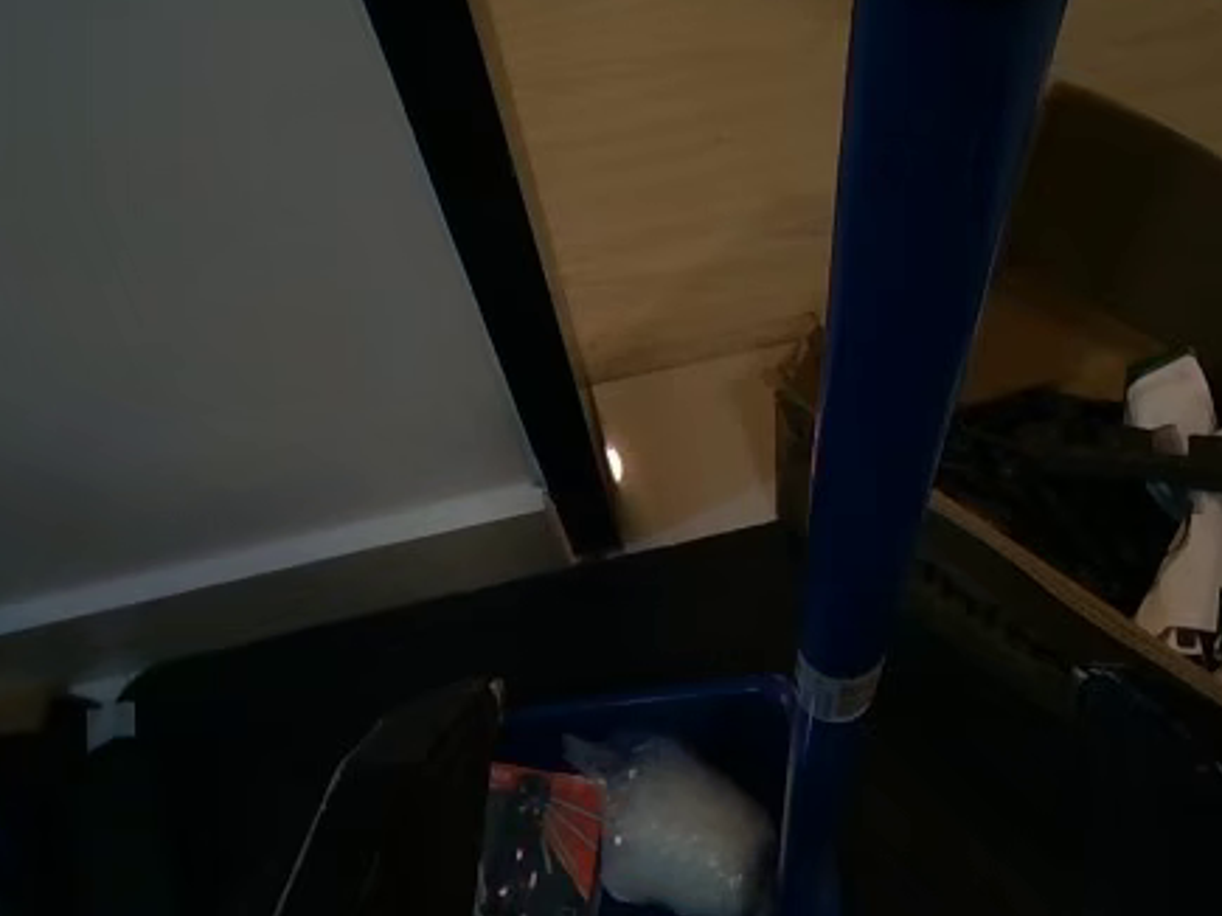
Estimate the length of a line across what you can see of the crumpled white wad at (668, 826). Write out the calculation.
True span ≈ 8.7 cm
Endpoints: (668, 740), (668, 911)
Apparent span = 911 − 740 = 171 px
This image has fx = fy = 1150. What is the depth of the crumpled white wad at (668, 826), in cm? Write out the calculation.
Depth = focal length × true span / apparent span = 1150 × 8.7 / 171 = 58.5 cm
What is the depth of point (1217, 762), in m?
0.085
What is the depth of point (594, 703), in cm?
61.6
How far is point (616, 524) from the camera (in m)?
0.704
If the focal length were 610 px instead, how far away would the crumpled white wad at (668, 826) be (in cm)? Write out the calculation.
Depth = focal length × true span / apparent span = 610 × 8.7 / 171 = 31.0 cm
